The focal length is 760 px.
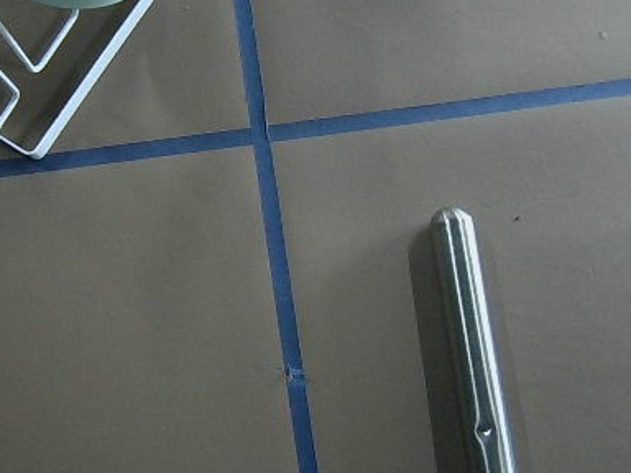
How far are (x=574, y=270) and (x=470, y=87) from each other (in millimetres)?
118

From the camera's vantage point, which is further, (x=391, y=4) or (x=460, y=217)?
(x=391, y=4)

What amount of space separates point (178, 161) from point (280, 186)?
0.191 ft

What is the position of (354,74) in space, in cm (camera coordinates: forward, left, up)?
(43.6, -2.2, 9.3)

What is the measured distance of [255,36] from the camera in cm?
43.4

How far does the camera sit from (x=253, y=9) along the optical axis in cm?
43.5

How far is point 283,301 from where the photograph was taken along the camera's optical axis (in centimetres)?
41.9

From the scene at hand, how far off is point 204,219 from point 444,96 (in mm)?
154

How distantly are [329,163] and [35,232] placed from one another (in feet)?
0.544

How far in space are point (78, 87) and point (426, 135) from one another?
0.196 metres

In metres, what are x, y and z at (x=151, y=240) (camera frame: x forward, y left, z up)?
(0.417, 0.090, -0.002)

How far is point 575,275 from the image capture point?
0.433m

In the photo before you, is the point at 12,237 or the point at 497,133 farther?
the point at 497,133

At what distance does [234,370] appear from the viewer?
0.413 meters

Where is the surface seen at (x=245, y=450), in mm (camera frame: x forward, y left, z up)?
(409, 37, -114)

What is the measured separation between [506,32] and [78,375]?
30.9cm

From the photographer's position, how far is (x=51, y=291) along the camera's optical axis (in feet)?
1.345

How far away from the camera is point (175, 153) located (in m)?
0.423

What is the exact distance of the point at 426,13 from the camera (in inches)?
17.42

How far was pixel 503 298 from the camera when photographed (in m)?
0.428
